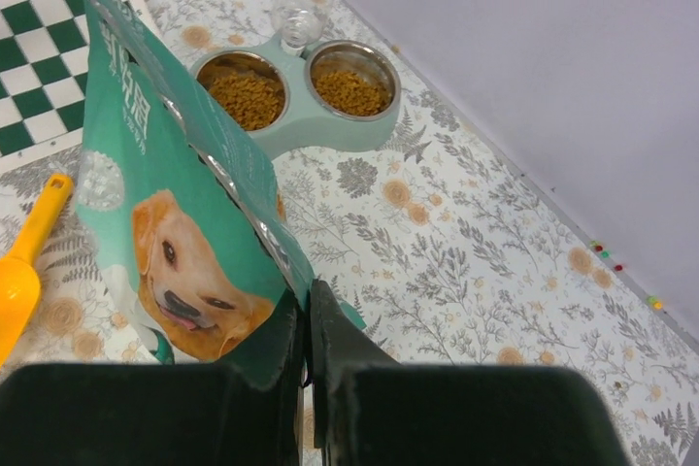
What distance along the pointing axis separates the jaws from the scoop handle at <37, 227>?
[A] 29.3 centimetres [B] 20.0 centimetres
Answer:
[B] 20.0 centimetres
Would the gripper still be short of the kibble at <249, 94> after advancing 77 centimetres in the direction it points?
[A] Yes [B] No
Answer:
[B] No
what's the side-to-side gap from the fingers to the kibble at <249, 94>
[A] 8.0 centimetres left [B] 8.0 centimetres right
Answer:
[A] 8.0 centimetres left
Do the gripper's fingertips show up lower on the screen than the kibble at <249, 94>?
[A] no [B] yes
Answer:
[B] yes
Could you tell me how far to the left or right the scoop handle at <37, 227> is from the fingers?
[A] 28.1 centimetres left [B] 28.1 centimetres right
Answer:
[A] 28.1 centimetres left
